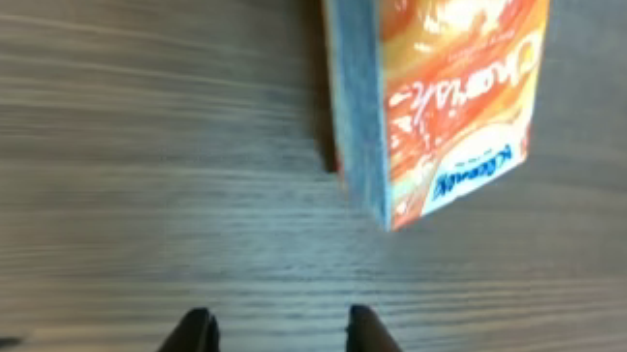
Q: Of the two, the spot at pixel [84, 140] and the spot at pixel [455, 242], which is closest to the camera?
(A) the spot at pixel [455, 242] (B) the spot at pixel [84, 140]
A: B
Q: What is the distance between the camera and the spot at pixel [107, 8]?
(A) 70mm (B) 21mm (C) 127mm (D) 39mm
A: C
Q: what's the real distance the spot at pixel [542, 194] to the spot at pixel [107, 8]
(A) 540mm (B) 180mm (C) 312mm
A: B
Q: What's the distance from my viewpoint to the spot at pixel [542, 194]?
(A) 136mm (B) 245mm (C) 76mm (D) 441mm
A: B
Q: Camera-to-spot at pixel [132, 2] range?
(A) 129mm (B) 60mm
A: A
